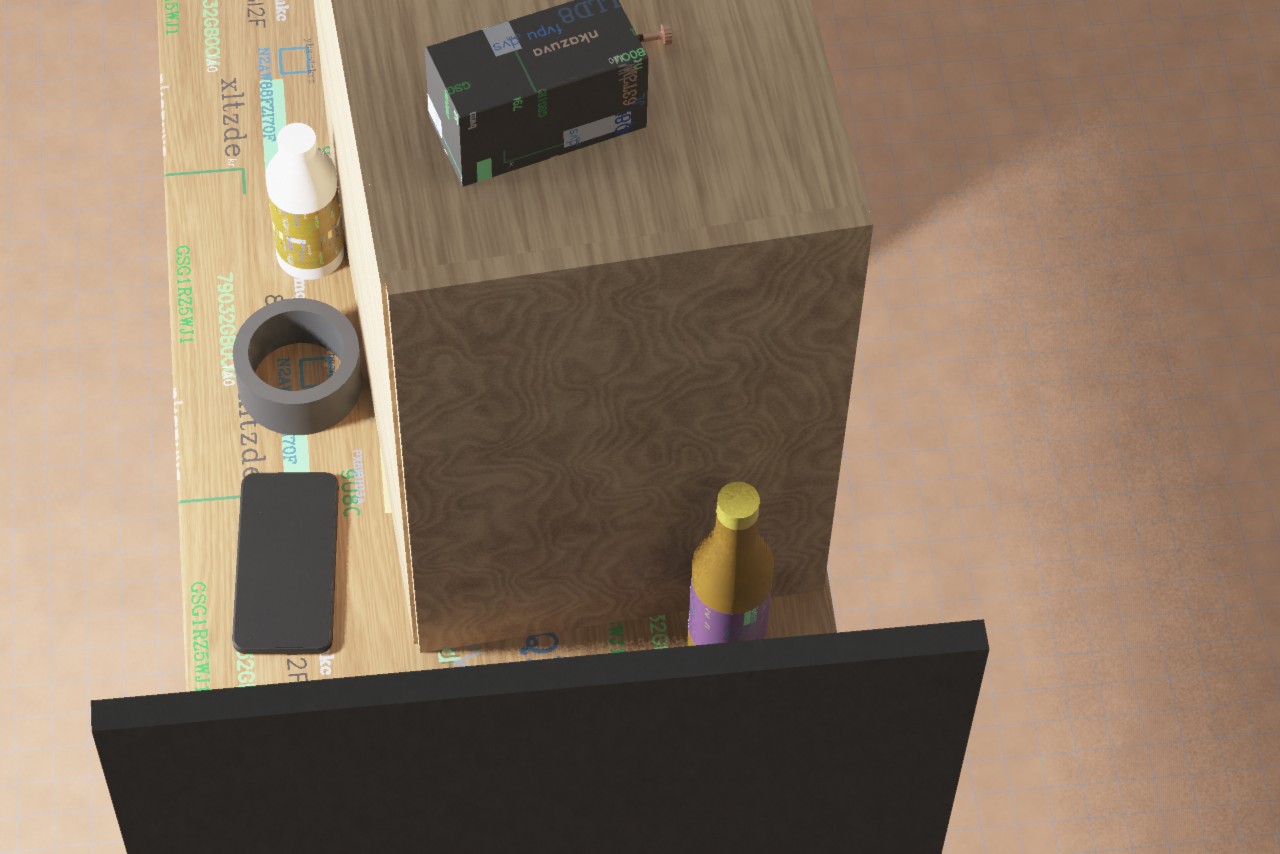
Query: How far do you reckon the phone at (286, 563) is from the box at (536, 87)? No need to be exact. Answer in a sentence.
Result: A string stretched from the phone at (286, 563) to the box at (536, 87) would measure 60 centimeters.
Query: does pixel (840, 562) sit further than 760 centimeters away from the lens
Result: No
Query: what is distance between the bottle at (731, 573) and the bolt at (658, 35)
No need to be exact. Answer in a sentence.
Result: The 3D distance between the bottle at (731, 573) and the bolt at (658, 35) comes to 41 centimeters.
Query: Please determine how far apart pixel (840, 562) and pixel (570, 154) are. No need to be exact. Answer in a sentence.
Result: A straight line from pixel (840, 562) to pixel (570, 154) would be 149 centimeters long.
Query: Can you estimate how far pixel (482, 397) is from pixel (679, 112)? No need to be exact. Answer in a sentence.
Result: Taking depth into account, pixel (679, 112) and pixel (482, 397) are 24 centimeters apart.
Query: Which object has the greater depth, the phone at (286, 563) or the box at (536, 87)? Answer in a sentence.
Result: Checking the phone at (286, 563) against the box at (536, 87), the farther from the camera turns out to be the phone.
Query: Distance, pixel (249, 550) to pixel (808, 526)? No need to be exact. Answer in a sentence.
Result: The real-world distance between pixel (249, 550) and pixel (808, 526) is approximately 44 centimeters.
